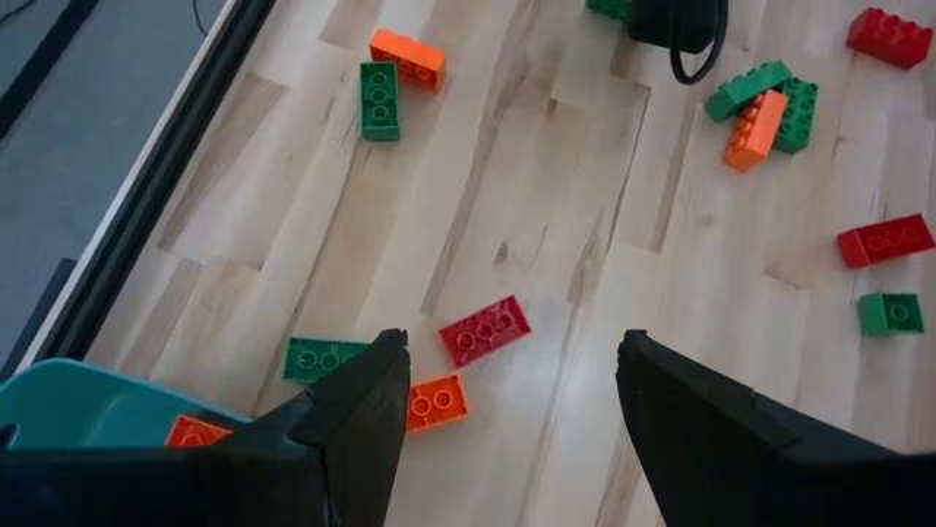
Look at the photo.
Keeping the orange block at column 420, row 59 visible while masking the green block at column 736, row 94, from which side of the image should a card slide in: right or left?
Right
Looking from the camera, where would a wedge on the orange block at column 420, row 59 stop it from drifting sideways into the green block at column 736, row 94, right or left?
Right
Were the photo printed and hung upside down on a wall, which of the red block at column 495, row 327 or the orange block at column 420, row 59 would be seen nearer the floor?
The orange block
